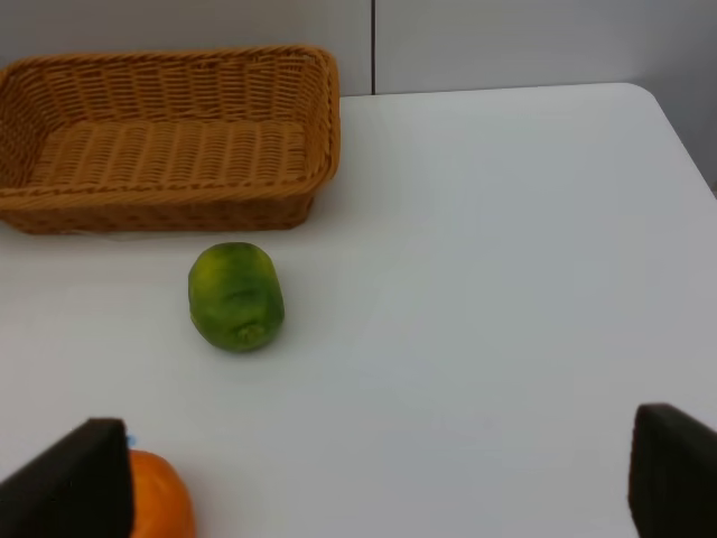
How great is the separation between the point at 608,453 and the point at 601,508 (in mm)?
35

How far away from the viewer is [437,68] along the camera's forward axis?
64.7cm

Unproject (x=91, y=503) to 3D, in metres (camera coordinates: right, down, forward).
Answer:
(-0.041, 0.035, 0.104)

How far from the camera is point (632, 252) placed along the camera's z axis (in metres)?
0.51

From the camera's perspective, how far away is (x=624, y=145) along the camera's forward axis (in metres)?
0.60

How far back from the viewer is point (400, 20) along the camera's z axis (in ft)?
2.00

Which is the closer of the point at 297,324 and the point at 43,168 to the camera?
the point at 297,324

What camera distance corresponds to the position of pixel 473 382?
16.99 inches

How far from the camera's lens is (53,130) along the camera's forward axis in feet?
2.03

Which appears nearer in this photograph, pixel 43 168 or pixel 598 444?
pixel 598 444

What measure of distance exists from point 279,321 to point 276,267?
79 millimetres

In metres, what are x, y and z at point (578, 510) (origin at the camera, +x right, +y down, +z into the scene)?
(0.121, 0.129, 0.372)

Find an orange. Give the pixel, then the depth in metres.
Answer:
[158, 498], 0.339 metres

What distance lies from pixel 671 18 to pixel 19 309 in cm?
60.0

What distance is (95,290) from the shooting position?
1.643 ft

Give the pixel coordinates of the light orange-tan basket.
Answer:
[169, 147]

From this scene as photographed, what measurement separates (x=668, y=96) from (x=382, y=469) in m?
0.50

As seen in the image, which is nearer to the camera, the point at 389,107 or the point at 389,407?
the point at 389,407

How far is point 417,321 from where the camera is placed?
0.47 metres
